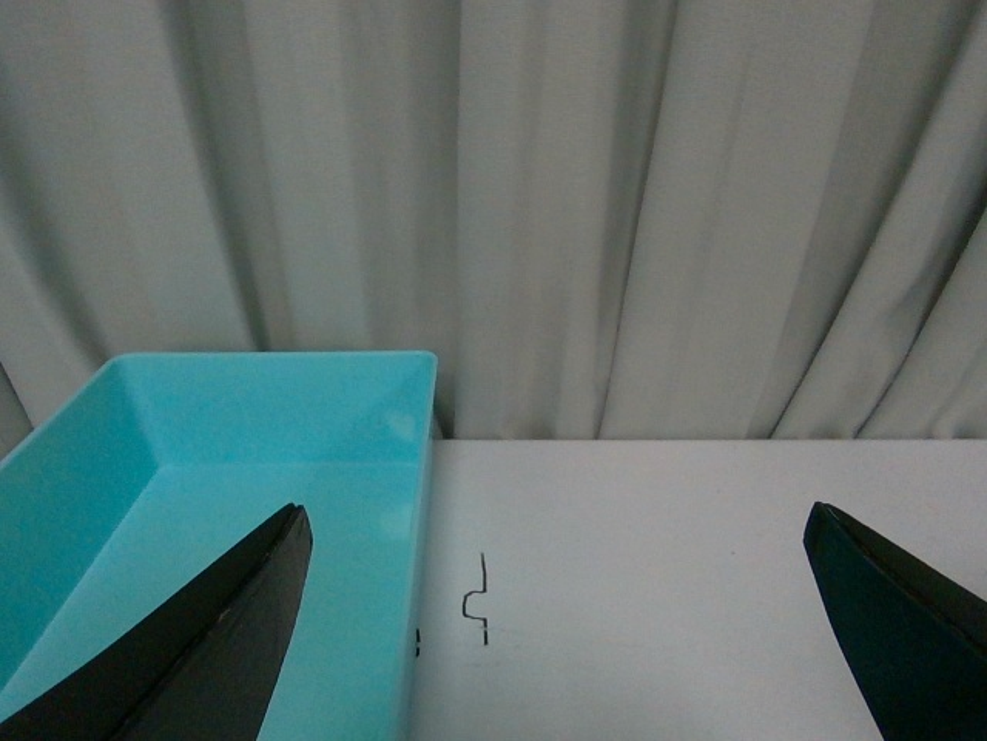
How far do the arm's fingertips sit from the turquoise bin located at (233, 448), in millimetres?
447 mm
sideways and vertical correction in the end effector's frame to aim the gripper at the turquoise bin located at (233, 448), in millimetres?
216 mm left; 224 mm down
